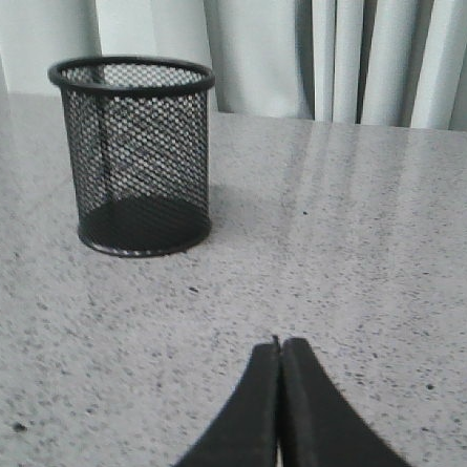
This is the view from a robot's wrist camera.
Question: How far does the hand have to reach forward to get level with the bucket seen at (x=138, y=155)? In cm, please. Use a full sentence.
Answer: Along the tool axis, the bucket seen at (x=138, y=155) sits beyond the tool tip by 16.9 centimetres.

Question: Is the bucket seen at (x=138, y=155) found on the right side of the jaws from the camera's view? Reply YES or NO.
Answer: NO

